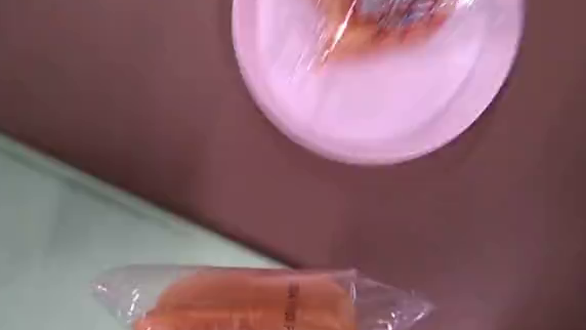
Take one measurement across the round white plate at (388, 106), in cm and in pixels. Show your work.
Real size ≈ 18.0 cm
Edges: (239, 63), (511, 63)
Apparent size = 511 - 239 = 272 px
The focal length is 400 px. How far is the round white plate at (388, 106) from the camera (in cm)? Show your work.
Depth = focal length · real size / apparent size = 400 · 18.0 / 272 = 26.5 cm
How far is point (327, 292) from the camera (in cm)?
12.9
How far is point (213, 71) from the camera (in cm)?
27.5
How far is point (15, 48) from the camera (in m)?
0.274
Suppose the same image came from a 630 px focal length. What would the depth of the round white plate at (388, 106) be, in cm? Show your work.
Depth = focal length · real size / apparent size = 630 · 18.0 / 272 = 41.7 cm
